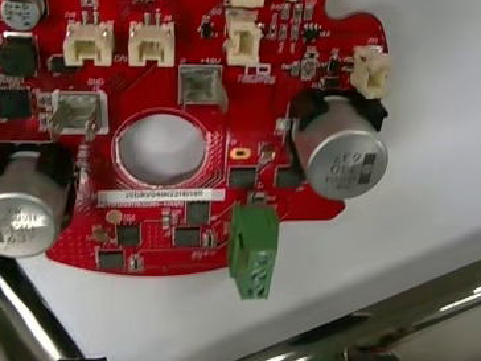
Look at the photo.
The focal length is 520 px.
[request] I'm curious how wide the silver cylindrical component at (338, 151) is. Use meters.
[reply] Approximately 0.015 m.
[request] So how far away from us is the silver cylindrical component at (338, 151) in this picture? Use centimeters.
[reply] Estimated at 9.6 cm.
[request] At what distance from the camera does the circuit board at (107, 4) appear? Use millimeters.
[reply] Its depth is about 93 mm.
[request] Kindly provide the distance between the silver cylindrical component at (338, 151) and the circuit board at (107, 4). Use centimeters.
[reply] Around 5.0 cm, point to point.
